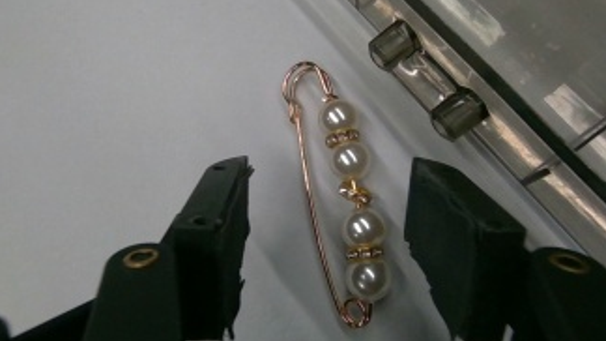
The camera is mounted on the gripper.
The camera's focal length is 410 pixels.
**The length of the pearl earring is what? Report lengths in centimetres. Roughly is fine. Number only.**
8

